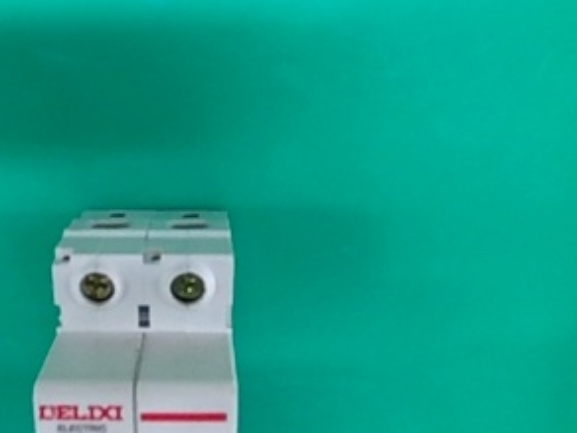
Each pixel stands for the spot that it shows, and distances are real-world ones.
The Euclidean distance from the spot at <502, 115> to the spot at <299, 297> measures 6.7 centimetres.
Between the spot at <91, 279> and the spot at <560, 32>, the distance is 12.2 centimetres.
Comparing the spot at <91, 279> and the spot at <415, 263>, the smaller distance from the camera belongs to the spot at <91, 279>.
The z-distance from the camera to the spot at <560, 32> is 18.8 centimetres.
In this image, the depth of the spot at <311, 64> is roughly 18.2 centimetres.
